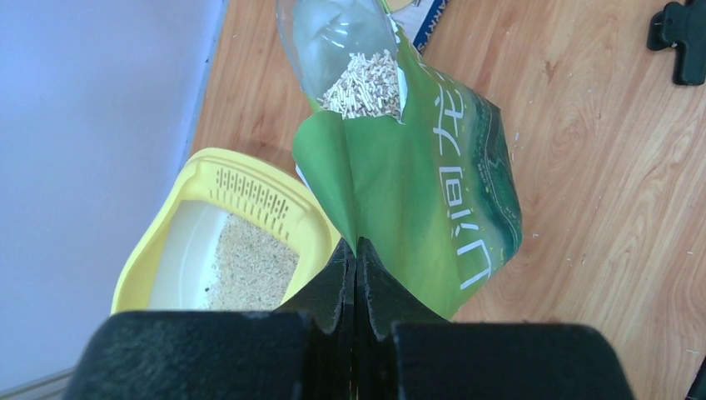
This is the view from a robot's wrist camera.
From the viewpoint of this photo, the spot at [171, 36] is 56.2 cm away.
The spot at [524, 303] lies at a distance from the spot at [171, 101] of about 60.4 cm.
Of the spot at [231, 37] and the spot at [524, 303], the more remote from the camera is the spot at [231, 37].
